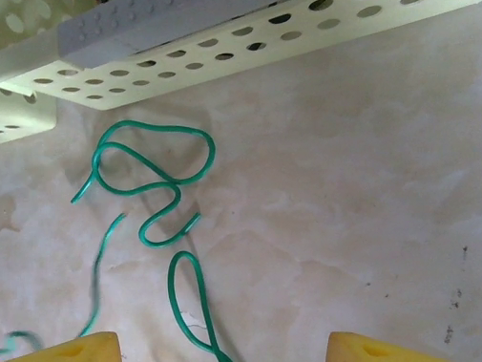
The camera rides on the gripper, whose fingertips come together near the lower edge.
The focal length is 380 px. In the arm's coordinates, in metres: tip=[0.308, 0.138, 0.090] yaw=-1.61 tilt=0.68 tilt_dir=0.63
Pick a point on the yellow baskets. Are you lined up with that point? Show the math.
Yellow baskets: pixel (298, 33)
Spot straight below the gripper: (305, 300)
Error right in the picture ≈ 0.007 m
Error up in the picture ≈ 0.107 m
Picture right, in the arm's axes = (cos(yaw), sin(yaw)) = (cos(-1.61), sin(-1.61)) = (-0.039, -0.999)
Picture up, in the arm's axes = (-sin(yaw), cos(yaw)) = (0.999, -0.039)
Move = error right × picture right + error up × picture up = 0.007 × (-0.039, -0.999) + 0.107 × (0.999, -0.039) = (0.107, -0.011) m
Goal = tip + move = (0.308, 0.138) + (0.107, -0.011) = (0.415, 0.127) m
Length of the move = √(0.107² + (-0.011)²) = 0.108 m
Lined up (within 0.02 m)? 0.108 ≥ 0.02, so no
